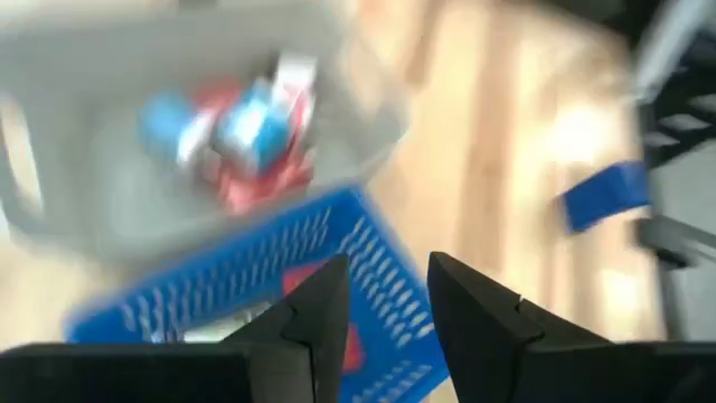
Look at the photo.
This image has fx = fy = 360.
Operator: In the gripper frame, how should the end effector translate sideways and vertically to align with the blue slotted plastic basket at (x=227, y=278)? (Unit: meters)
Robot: 0.083 m left, 0.050 m down
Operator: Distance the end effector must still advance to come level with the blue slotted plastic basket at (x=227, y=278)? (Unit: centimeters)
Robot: ~7.5 cm
